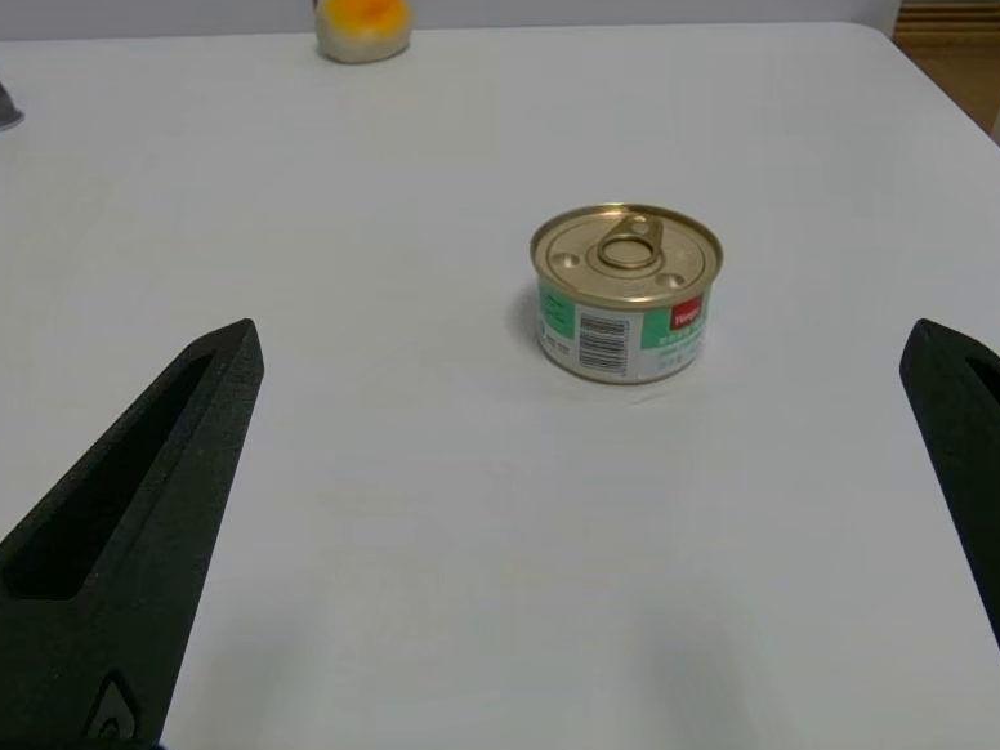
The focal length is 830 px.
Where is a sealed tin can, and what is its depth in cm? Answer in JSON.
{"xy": [626, 290], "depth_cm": 29.6}
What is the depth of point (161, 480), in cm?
9.6
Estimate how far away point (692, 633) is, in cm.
24.3
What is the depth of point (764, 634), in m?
0.242
